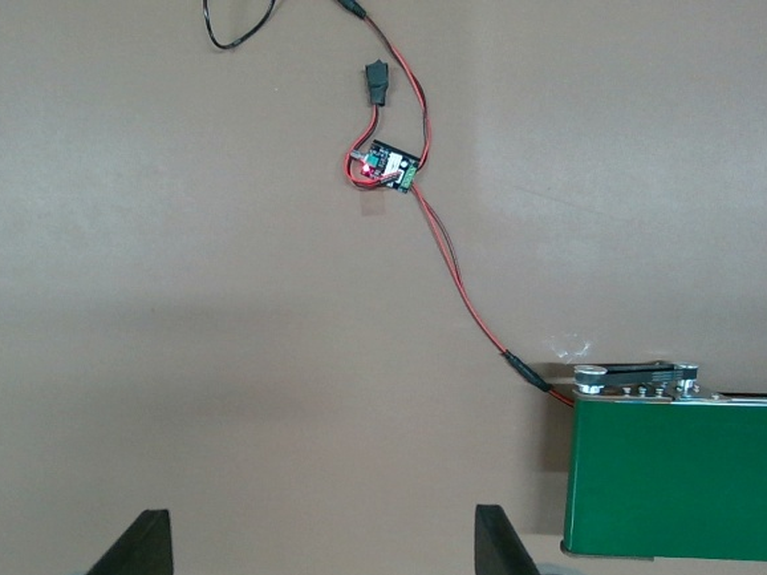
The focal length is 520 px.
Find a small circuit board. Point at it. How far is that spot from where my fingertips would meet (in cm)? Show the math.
Where the fingertips would meet: at (326, 519), depth ≈ 16.4 cm
Small circuit board: at (385, 160), depth ≈ 48.7 cm
Ahead = object depth - fingertip depth = 48.7 - 16.4 = 32.3 cm
Right of the fingertips ≈ 3.6 cm
Down from the fingertips ≈ -21.8 cm
Total distance = √(ahead² + right² + down²) = √(32.3² + 3.6² + (-21.8)²) = 39.1 cm
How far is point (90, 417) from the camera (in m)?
0.555
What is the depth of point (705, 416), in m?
0.452
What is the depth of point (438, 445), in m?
0.541
